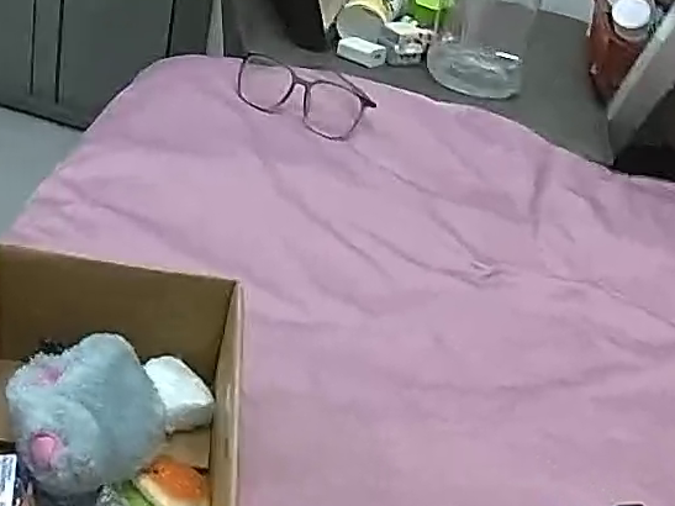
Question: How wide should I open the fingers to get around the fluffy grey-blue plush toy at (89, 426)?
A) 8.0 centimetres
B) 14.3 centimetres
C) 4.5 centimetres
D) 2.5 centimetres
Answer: A

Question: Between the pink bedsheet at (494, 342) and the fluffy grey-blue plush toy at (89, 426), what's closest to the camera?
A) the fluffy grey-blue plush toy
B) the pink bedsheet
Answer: A

